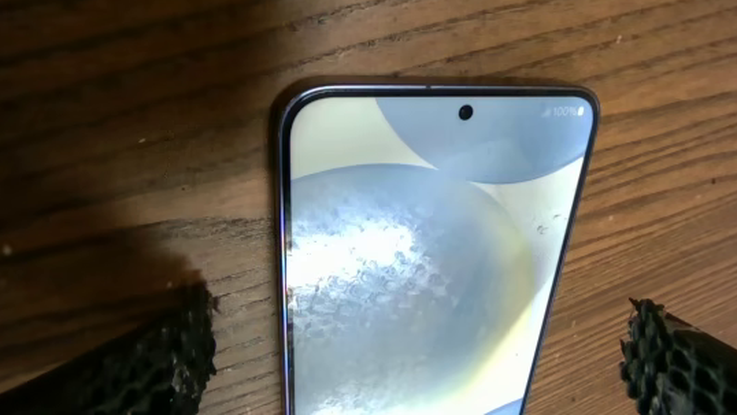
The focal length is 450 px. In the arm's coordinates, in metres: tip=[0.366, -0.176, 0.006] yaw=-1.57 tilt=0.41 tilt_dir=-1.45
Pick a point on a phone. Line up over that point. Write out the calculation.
Phone: at (429, 170)
Where the gripper would land: (396, 288)
Error right in the picture ~ 0.008 m
Error up in the picture ~ 0.030 m
Picture right, in the arm's axes = (cos(yaw), sin(yaw)) = (cos(-1.57), sin(-1.57)) = (0.001, -1.000)
Picture up, in the arm's axes = (-sin(yaw), cos(yaw)) = (1.000, 0.001)
Move = error right * picture right + error up * picture up = 0.008 * (0.001, -1.000) + 0.030 * (1.000, 0.001) = (0.030, -0.008) m
New position = tip + move = (0.366, -0.176) + (0.030, -0.008) = (0.396, -0.184) m
Distance to move = sqrt(0.030**2 + (-0.008)**2) = 0.031 m
Lined up already (within 0.02 m)? 0.031 >= 0.02, so no
